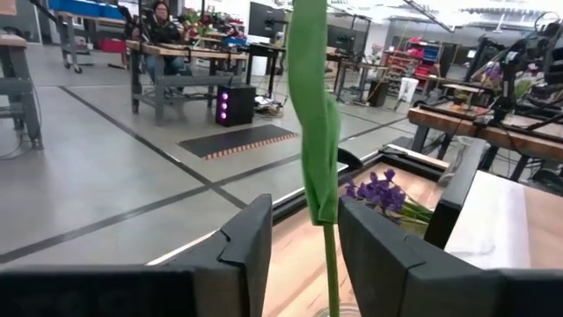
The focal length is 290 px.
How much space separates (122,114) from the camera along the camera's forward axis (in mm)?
3291

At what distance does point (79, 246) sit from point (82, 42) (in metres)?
5.045

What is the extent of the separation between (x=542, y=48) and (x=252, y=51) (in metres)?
3.169

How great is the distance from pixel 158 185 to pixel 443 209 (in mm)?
2119

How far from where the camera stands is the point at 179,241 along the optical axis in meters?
1.544

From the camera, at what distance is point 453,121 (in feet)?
4.874

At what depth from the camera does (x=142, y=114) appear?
3365mm

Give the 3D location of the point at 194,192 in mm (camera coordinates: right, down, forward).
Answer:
(-629, 224, 2026)

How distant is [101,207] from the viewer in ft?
5.622

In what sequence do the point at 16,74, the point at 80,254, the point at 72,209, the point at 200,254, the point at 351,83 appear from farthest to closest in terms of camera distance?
the point at 351,83
the point at 16,74
the point at 72,209
the point at 80,254
the point at 200,254

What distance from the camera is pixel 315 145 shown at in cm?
10.6

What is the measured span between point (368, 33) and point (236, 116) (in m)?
3.218

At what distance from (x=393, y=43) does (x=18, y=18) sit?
21.349ft

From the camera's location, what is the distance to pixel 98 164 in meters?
2.175

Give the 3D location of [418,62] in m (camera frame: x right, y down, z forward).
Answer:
(2.404, -1.757, 5.043)

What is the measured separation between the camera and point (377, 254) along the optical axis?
0.237ft

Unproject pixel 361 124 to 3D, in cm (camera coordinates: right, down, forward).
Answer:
(124.3, -57.2, 450.3)

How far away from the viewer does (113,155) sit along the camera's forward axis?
92.27 inches

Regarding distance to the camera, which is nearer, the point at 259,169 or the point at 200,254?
the point at 200,254

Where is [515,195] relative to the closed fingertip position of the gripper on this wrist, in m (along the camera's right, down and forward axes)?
(0.199, 0.012, 0.144)

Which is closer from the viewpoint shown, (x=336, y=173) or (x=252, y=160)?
(x=336, y=173)

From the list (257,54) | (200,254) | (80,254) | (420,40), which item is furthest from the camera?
(420,40)

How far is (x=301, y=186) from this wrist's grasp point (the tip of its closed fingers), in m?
2.270

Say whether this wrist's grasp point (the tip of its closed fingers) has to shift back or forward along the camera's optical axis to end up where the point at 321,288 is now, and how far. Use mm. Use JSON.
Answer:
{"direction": "forward", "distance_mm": 205}

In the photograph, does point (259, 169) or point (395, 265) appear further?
point (259, 169)

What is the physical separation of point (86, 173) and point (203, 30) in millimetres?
2249

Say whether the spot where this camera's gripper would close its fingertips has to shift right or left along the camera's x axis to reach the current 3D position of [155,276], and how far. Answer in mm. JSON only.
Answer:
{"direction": "left", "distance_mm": 26}
